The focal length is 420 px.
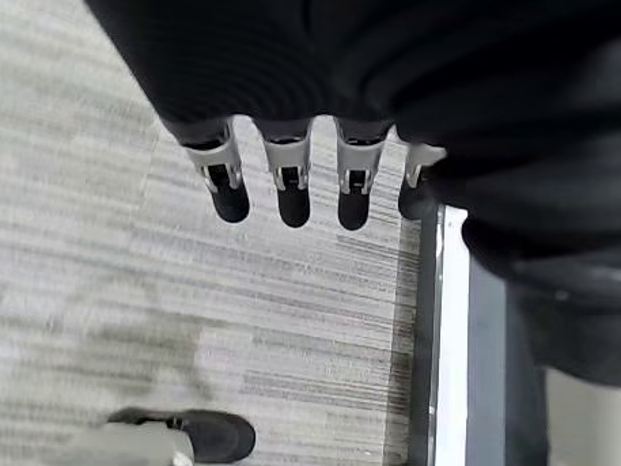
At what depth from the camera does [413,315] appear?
696mm

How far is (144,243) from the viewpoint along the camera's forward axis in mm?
612

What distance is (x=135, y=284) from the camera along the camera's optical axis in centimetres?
59.2

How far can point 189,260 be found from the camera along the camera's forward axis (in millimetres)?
622

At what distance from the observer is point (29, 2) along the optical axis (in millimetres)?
671

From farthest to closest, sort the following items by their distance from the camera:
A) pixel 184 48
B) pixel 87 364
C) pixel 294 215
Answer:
pixel 87 364 → pixel 294 215 → pixel 184 48

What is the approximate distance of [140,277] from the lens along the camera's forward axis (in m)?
0.597

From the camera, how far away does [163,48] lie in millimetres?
74

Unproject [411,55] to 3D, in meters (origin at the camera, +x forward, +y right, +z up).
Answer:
(0.055, 0.013, 0.023)

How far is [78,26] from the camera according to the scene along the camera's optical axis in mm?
681

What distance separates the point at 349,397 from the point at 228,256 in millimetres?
284

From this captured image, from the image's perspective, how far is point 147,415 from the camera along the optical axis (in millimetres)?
545

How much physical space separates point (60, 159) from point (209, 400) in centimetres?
38.6

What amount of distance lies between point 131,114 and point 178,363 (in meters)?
0.369

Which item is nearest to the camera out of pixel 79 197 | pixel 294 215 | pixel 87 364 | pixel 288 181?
pixel 288 181

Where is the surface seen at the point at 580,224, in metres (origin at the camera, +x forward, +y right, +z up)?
(0.050, 0.033, 0.001)

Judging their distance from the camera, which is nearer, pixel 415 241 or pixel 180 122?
pixel 180 122

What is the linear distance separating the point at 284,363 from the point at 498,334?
1.021ft

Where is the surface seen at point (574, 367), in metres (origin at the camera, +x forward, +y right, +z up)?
(0.060, 0.041, -0.021)

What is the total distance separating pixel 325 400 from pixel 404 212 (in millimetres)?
536

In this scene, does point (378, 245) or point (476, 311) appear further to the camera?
point (378, 245)

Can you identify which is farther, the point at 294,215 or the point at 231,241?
the point at 231,241
